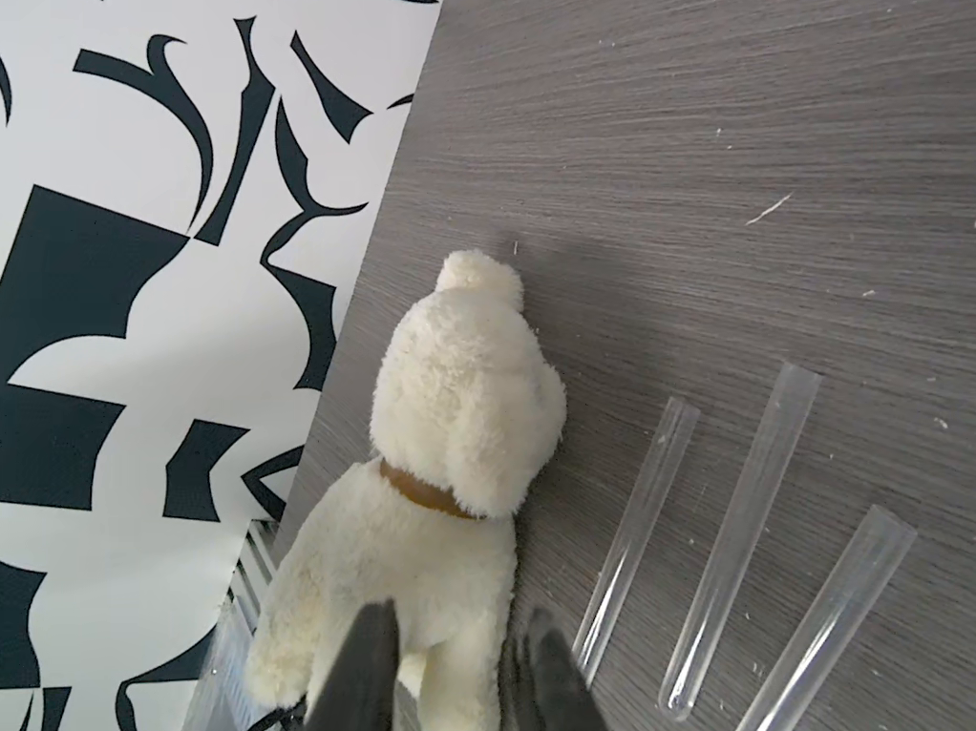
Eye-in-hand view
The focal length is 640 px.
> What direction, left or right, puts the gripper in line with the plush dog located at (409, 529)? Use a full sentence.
The side of the gripper that the plush dog located at (409, 529) is on is the left.
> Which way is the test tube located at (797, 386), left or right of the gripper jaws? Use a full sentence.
To grasp the test tube located at (797, 386), the jaws have to slide right.
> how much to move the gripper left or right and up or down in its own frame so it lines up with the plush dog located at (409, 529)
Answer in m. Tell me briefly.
It's 0.04 m left and 0.17 m down.
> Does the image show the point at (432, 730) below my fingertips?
Yes.
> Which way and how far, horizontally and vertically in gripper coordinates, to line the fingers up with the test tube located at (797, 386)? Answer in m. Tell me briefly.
Move 0.14 m right and 0.08 m down.
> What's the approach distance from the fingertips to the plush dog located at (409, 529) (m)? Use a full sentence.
The approach depth from the fingertips to the plush dog located at (409, 529) is about 0.18 m.
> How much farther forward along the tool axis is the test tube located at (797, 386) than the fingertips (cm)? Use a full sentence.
The gripper's remaining advance to be level with the test tube located at (797, 386) is 17 cm.
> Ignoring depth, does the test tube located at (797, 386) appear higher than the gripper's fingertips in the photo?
Yes.
